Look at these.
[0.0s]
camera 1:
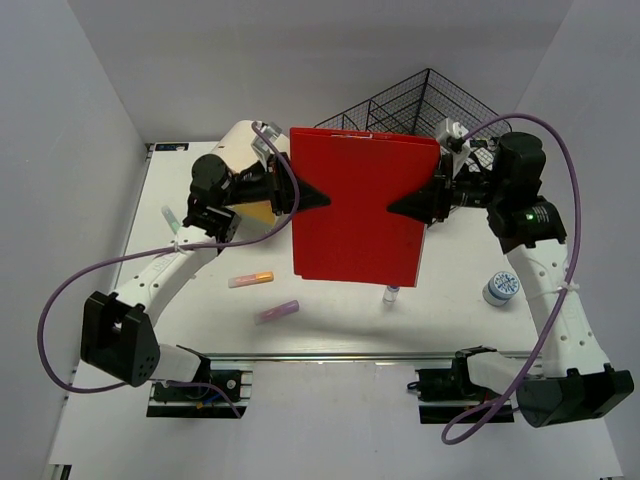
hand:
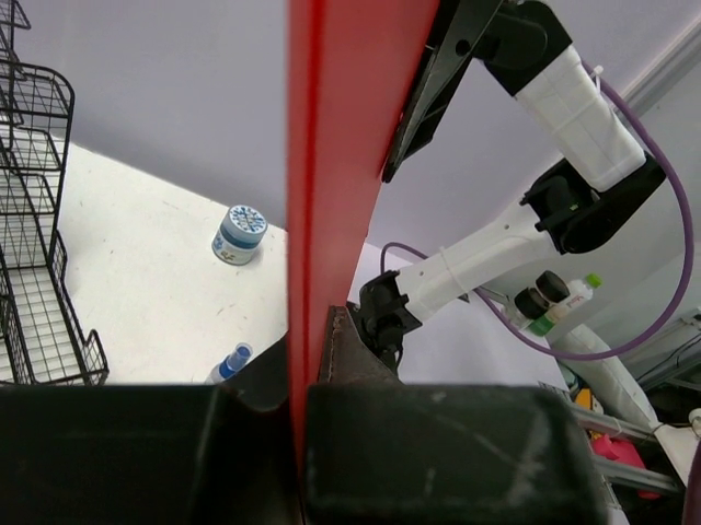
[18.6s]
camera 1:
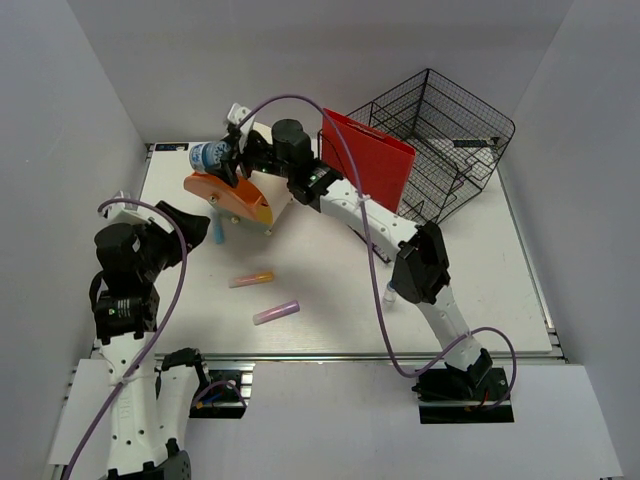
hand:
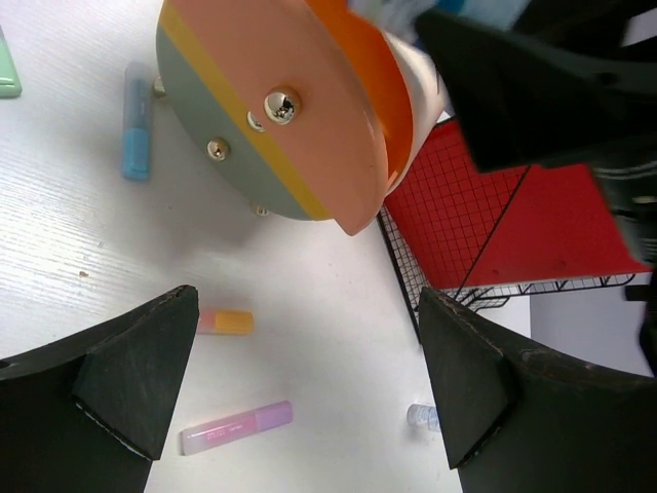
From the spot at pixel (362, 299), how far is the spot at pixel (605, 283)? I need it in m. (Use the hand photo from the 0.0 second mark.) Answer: 0.765 m
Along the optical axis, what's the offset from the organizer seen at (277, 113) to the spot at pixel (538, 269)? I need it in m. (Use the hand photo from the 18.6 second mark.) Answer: Just about 0.282 m.
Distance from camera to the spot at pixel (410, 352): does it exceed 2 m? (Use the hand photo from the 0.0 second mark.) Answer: No
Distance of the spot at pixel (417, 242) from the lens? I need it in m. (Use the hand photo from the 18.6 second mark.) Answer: Maybe 0.617 m.
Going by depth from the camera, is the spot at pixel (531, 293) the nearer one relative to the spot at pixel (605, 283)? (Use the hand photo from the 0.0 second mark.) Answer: Yes
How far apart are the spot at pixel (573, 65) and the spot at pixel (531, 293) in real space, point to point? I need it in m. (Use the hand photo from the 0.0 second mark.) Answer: Close to 0.644 m.
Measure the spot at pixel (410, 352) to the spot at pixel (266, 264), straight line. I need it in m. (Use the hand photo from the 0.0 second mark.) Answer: I get 0.291 m.
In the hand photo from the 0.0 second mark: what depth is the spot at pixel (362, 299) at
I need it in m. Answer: Roughly 0.610 m from the viewpoint.
